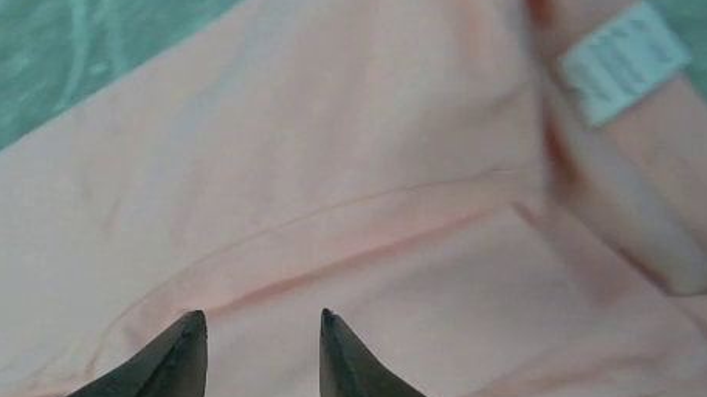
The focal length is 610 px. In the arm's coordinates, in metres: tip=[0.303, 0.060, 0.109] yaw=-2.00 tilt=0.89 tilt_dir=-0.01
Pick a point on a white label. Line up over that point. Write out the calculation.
White label: pixel (633, 53)
Spot straight below the gripper: (384, 280)
Error right in the picture: about 0.081 m
Error up in the picture: about 0.077 m
Picture right, in the arm's axes = (cos(yaw), sin(yaw)) = (cos(-2.00), sin(-2.00)) = (-0.416, -0.909)
Picture up, in the arm's axes = (-sin(yaw), cos(yaw)) = (0.909, -0.416)
Move = error right * picture right + error up * picture up = 0.081 * (-0.416, -0.909) + 0.077 * (0.909, -0.416) = (0.036, -0.106) m
Goal = tip + move = (0.303, 0.060) + (0.036, -0.106) = (0.339, -0.046) m
Length of the move = sqrt(0.036^2 + (-0.106)^2) = 0.112 m
Lined up to begin with (within 0.02 m)? 0.112 >= 0.02, so no
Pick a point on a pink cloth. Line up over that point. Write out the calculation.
Pink cloth: pixel (365, 148)
Spot straight below the gripper: (384, 280)
Error right in the picture: about -0.002 m
Error up in the picture: about 0.050 m
Picture right, in the arm's axes = (cos(yaw), sin(yaw)) = (cos(-2.00), sin(-2.00)) = (-0.416, -0.909)
Picture up, in the arm's axes = (-sin(yaw), cos(yaw)) = (0.909, -0.416)
Move = error right * picture right + error up * picture up = -0.002 * (-0.416, -0.909) + 0.050 * (0.909, -0.416) = (0.046, -0.019) m
Goal = tip + move = (0.303, 0.060) + (0.046, -0.019) = (0.349, 0.041) m
Length of the move = sqrt(0.046^2 + (-0.019)^2) = 0.050 m
Lined up to begin with (within 0.02 m)? 0.050 >= 0.02, so no
